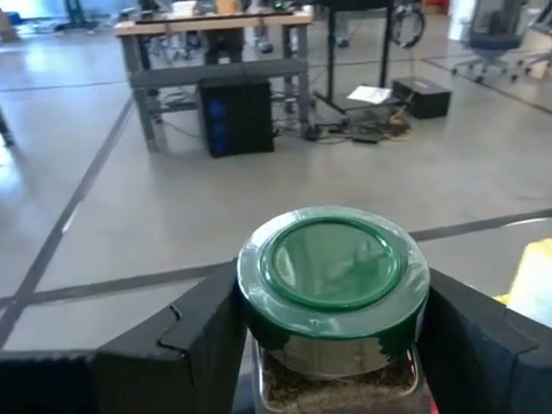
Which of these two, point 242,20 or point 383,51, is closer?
point 242,20

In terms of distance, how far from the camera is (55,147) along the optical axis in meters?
2.90

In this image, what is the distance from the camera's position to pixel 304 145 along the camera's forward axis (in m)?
2.71

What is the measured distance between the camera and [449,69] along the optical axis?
4.18 meters

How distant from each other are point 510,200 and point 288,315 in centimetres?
228.4

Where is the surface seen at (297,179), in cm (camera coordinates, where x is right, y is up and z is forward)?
(13.4, 16.6, 229.5)

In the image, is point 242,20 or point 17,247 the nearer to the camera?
point 17,247

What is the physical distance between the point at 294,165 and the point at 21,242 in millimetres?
1579

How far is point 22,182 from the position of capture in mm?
2463

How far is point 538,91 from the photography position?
340.8cm

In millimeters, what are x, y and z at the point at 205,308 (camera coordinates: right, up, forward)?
(-14, -20, 74)

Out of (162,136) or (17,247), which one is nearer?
(17,247)

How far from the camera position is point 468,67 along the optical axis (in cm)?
418.2

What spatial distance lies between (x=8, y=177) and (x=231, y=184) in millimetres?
1515

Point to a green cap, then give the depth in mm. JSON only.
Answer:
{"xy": [331, 267], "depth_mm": 88}

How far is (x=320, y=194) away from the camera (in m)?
2.14

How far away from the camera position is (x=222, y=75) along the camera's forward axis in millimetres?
2430

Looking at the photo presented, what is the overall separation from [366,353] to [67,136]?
11.445ft
